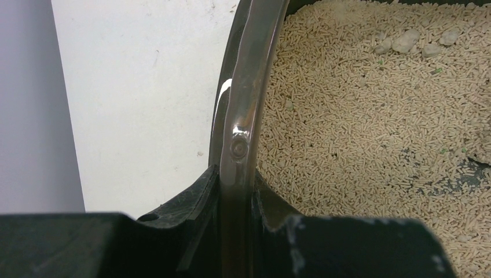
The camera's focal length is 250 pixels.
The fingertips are 0.133 m off the floor.
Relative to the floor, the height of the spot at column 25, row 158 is 0.049 m.
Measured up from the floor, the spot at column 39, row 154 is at 0.030 m.
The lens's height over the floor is 0.269 m.
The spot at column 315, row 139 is 0.033 m above the floor.
